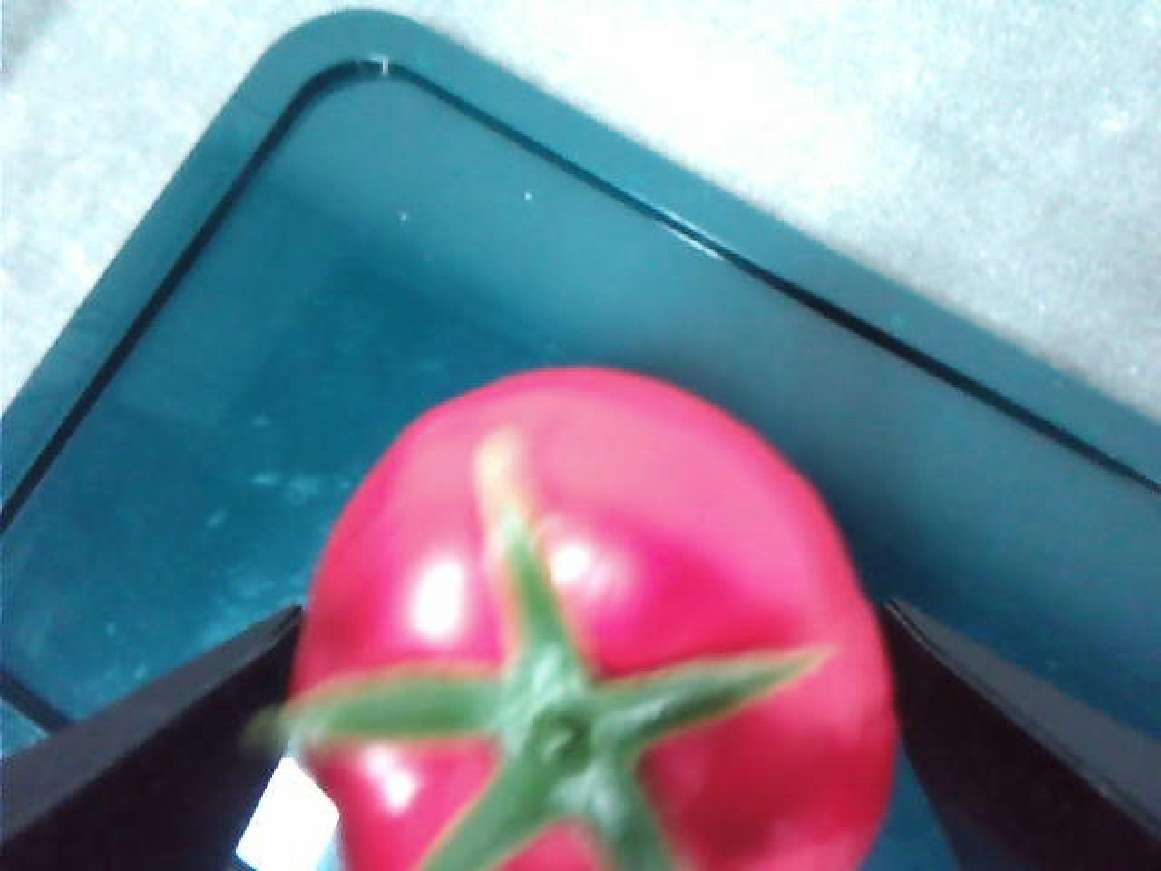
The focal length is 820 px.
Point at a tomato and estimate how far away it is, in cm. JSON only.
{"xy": [590, 648], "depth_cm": 8.0}
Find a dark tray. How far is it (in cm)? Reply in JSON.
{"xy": [392, 227], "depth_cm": 16.1}
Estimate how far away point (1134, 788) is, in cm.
7.4
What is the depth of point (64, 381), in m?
0.158
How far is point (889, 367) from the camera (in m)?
0.149
